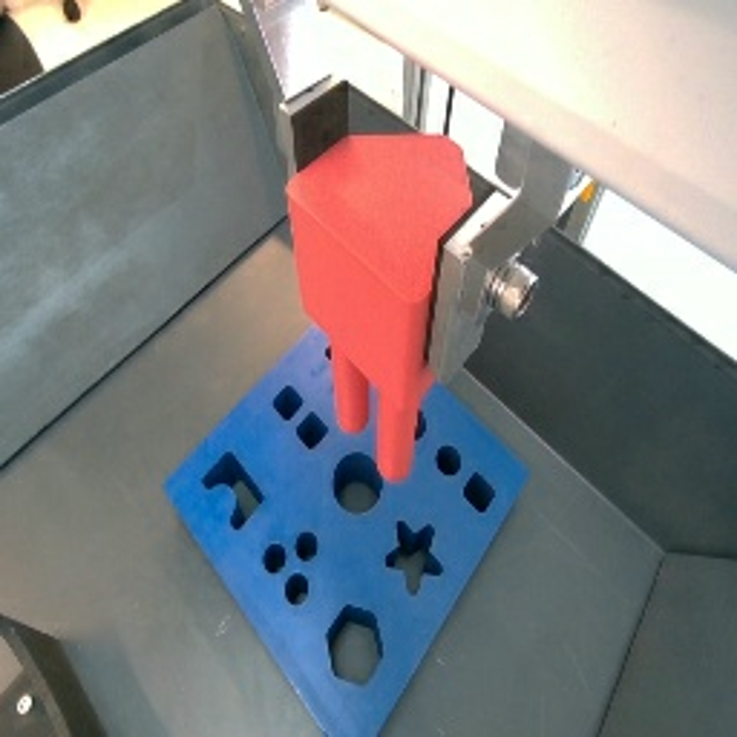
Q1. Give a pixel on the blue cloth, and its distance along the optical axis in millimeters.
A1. Not in this picture

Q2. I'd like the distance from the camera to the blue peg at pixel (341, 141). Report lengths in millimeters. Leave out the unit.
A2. No blue peg in this image

Q3. I wonder if pixel (459, 249) is further away from the camera than the board at pixel (318, 490). Write 1 for yes and 0 for no.
A3. 0

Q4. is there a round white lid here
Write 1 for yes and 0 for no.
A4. 0

Q5. Are the camera and pixel (35, 574) less than 880mm apart? Write 1 for yes and 0 for no.
A5. 1

